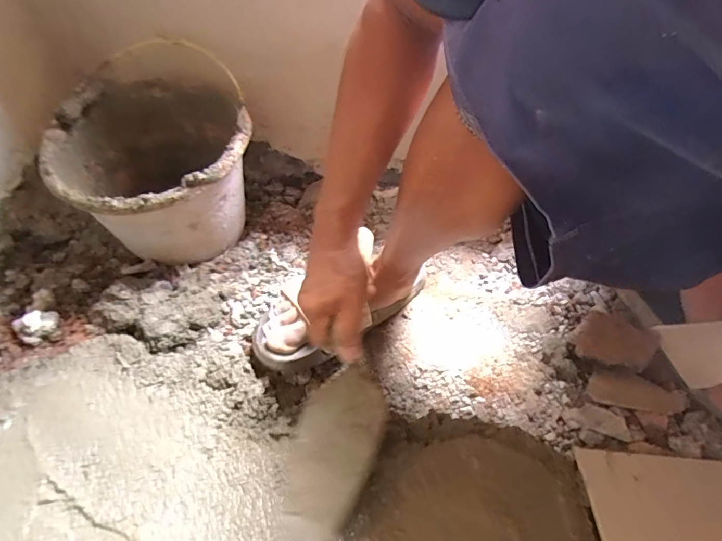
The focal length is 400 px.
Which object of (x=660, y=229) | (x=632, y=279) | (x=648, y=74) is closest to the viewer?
(x=648, y=74)

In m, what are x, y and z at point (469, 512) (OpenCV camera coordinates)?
(0.094, 0.209, 0.348)

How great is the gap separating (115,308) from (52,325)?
0.082 metres

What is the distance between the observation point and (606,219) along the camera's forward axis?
29.5 cm

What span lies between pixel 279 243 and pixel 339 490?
41.4 centimetres

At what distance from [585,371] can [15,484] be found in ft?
1.989

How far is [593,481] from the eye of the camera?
14.62 inches

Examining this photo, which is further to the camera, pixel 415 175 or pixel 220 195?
pixel 220 195

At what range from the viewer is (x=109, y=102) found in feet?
1.937

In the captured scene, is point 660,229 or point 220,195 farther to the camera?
point 220,195

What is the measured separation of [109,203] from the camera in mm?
466

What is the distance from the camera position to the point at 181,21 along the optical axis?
3.485ft

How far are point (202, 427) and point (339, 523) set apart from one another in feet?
0.547

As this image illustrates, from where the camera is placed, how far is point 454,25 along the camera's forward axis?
0.787ft

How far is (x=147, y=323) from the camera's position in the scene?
1.620 feet

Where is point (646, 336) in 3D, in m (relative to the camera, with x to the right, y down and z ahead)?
(0.344, 0.080, 0.485)

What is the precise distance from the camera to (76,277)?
58.1 centimetres

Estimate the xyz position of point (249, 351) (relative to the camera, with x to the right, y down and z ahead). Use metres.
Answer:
(-0.142, 0.103, 0.511)

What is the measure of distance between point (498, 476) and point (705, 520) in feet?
0.585

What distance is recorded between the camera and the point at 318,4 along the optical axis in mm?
633

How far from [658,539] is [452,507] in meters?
0.172

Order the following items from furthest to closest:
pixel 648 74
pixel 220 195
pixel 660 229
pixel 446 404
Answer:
pixel 220 195 > pixel 446 404 > pixel 660 229 > pixel 648 74

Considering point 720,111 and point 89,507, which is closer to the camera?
point 720,111
